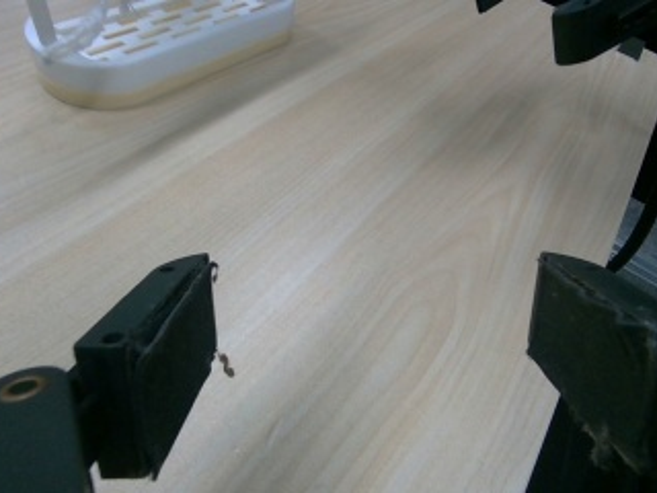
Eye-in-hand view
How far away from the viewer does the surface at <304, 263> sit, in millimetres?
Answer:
187 mm
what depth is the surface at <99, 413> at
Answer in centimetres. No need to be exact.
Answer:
6 cm
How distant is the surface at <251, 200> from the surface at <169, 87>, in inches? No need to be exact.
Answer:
3 in
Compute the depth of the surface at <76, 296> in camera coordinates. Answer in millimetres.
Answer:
160 mm
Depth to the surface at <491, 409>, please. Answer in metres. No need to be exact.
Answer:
0.16 m
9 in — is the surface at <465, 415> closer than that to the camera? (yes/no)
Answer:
yes
